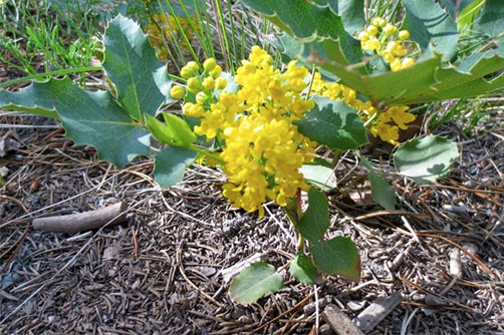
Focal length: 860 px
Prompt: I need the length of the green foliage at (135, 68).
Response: 4.3 centimetres, roughly.

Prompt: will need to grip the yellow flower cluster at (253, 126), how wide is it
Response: I'd put it at 4.5 centimetres.

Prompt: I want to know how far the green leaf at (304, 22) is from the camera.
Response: It's roughly 32.8 centimetres from the lens.

